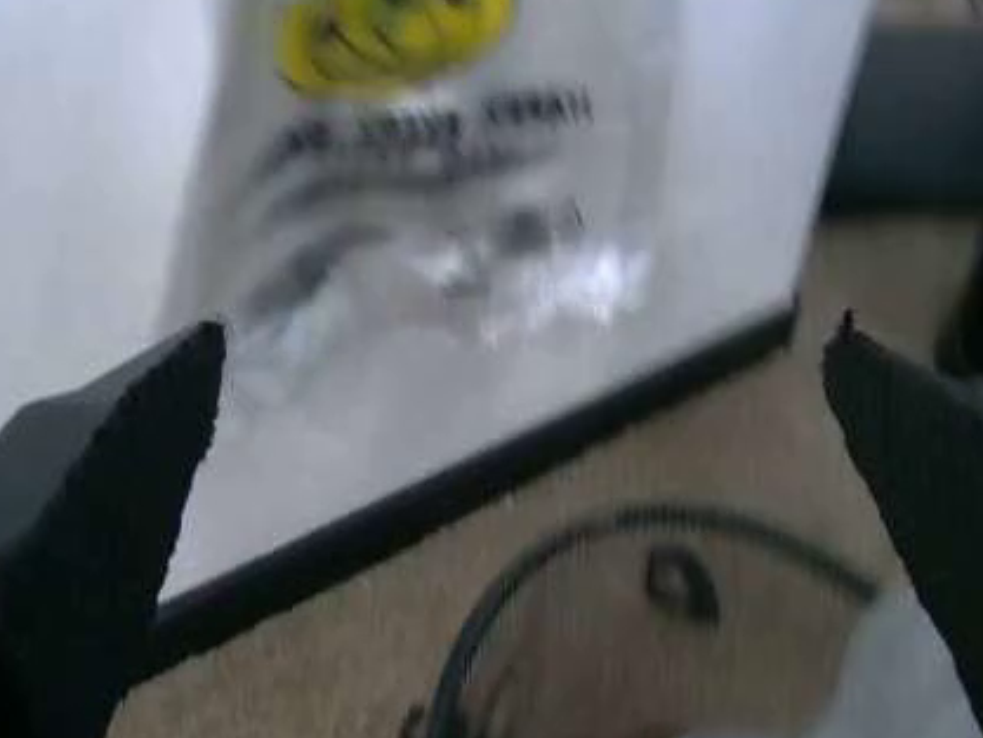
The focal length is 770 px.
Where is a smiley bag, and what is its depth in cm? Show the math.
Pixel: (444, 3)
Endpoints: (217, 69), (671, 89)
Apparent size = sqrt((671 - 217)^2 + (89 - 69)^2) = 454 px
Physical size ≈ 27.7 cm
Depth = focal length * physical size / apparent size = 770 * 27.7 / 454 = 47.0 cm
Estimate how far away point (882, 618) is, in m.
0.316
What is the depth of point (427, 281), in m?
0.519
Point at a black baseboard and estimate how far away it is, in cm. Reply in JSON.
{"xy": [213, 614], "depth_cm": 57.6}
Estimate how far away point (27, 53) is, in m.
0.366
